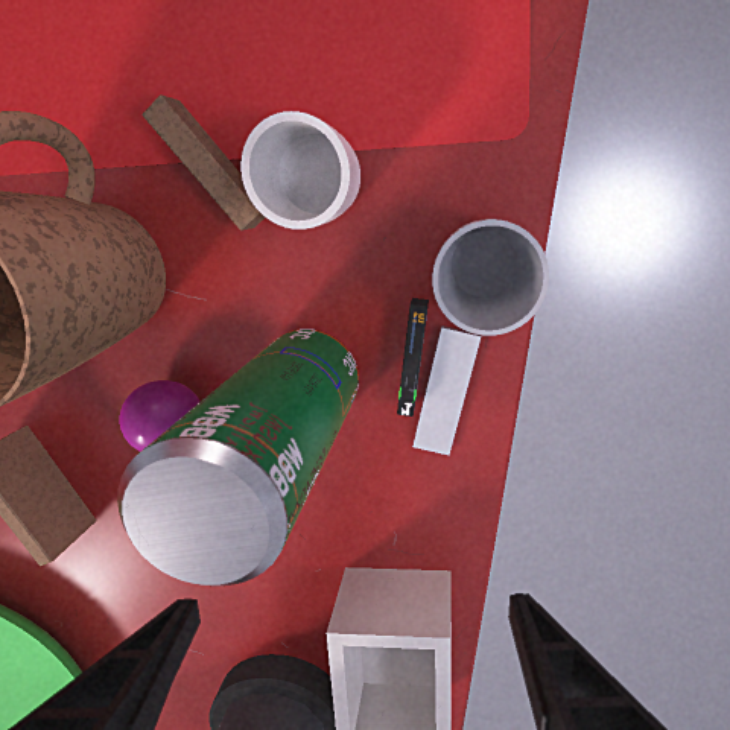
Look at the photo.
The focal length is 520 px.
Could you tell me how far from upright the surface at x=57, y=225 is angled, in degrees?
Roughly 3°.
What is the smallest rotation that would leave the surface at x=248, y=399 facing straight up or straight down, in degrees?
Roughly 90°.
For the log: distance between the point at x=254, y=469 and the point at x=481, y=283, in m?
Roughly 0.150 meters.
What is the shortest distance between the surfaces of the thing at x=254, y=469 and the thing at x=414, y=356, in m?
Roughly 0.023 meters.
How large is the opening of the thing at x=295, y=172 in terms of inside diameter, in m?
Roughly 0.039 meters.
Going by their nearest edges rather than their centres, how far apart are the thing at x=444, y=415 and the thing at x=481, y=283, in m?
Roughly 0.016 meters.
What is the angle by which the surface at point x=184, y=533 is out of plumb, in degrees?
Roughly 90°.
